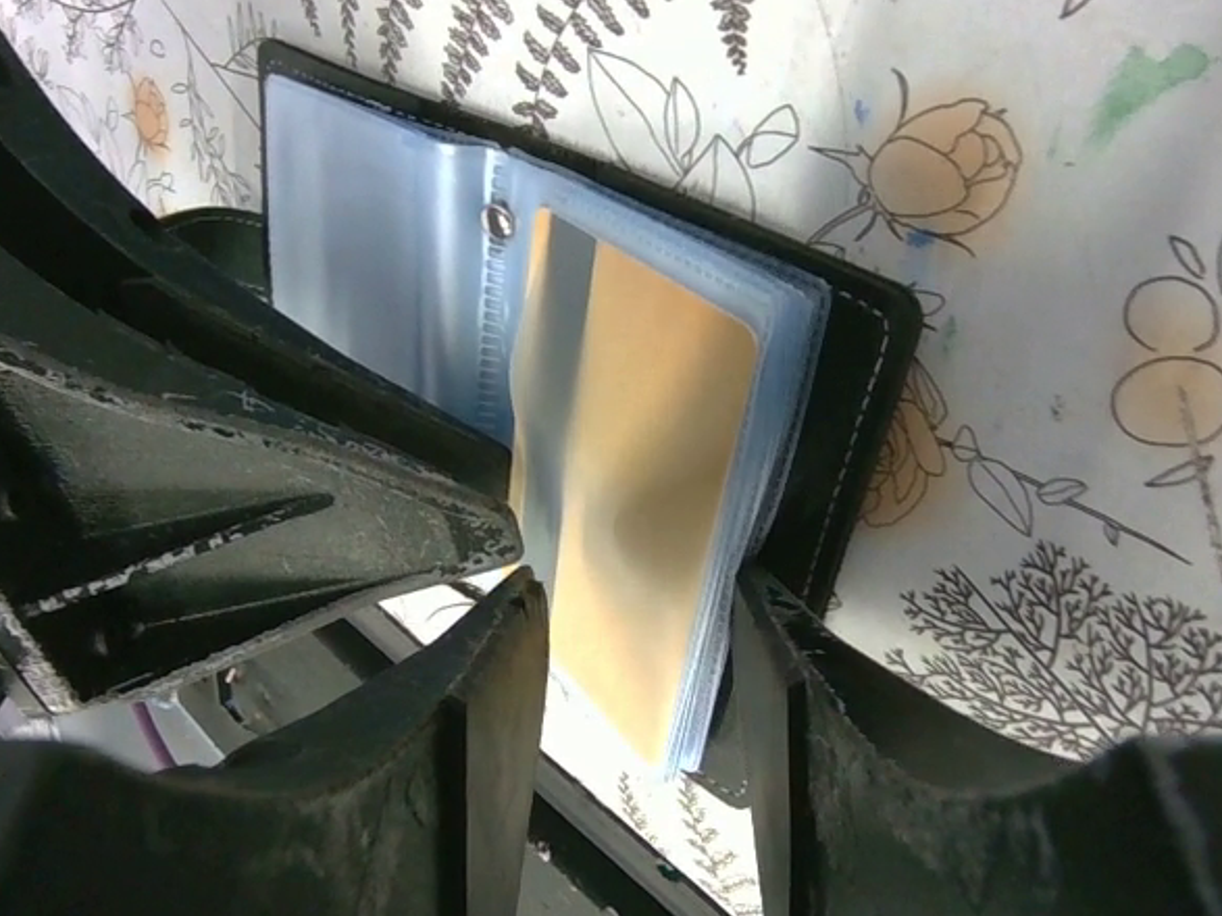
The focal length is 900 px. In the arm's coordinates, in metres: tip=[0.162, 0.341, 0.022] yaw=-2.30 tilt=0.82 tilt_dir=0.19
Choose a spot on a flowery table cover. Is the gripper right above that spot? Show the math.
Flowery table cover: at (1170, 163)
Where the gripper would land: (656, 576)
Gap right in the image: about 0.063 m
Gap up in the image: about 0.068 m
Image right, in the arm's axes = (cos(yaw), sin(yaw)) = (cos(-2.30), sin(-2.30)) = (-0.666, -0.746)
Image up, in the arm's axes = (-sin(yaw), cos(yaw)) = (0.746, -0.666)
Move = gap right * image right + gap up * image up = 0.063 * (-0.666, -0.746) + 0.068 * (0.746, -0.666) = (0.009, -0.092) m
Target = tip + move = (0.162, 0.341) + (0.009, -0.092) = (0.171, 0.249) m
Distance to move = sqrt(0.009^2 + (-0.092)^2) = 0.092 m
Lined up (within 0.02 m)? 0.092 >= 0.02, so no
